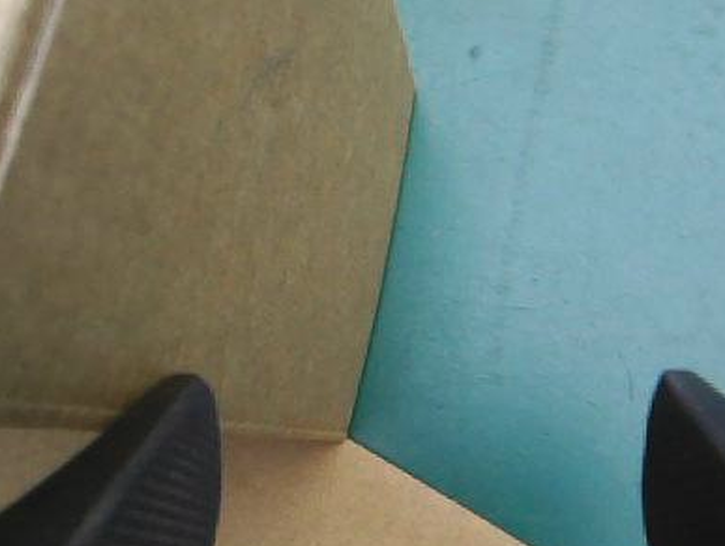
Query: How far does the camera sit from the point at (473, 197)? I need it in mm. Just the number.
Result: 261
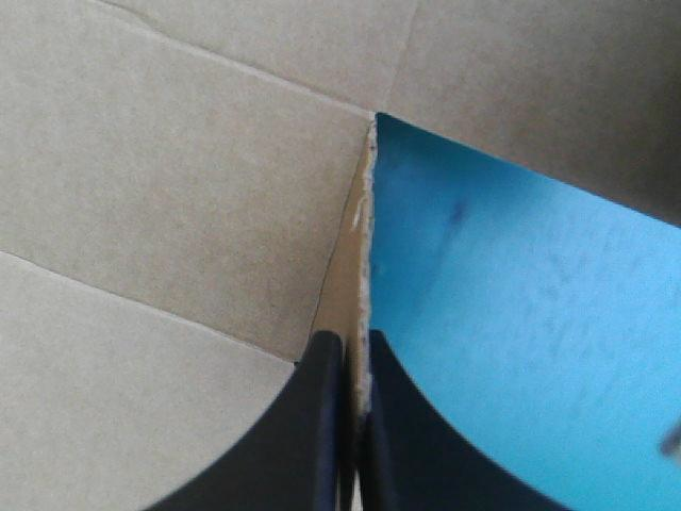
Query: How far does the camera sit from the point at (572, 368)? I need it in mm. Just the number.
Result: 204
